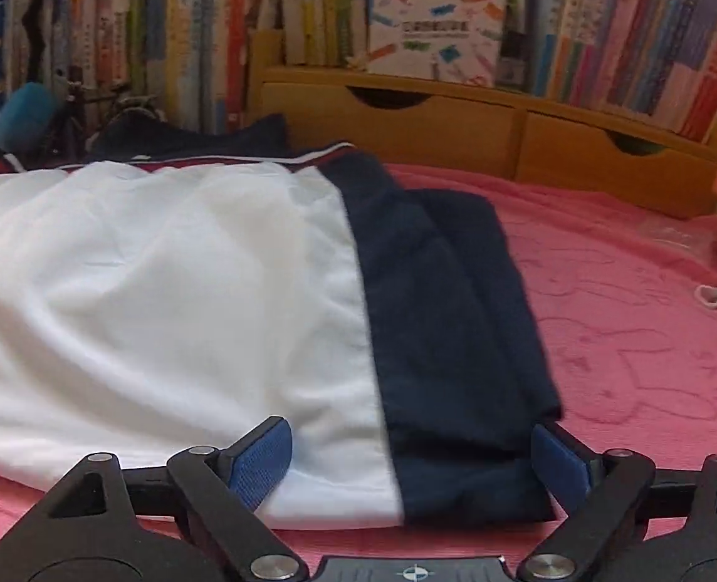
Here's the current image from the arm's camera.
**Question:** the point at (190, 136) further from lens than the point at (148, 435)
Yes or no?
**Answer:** yes

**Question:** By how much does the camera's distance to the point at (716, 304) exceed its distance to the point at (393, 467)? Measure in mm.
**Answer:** 127 mm

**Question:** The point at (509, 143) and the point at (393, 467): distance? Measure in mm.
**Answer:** 344 mm

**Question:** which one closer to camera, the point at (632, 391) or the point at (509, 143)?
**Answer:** the point at (632, 391)

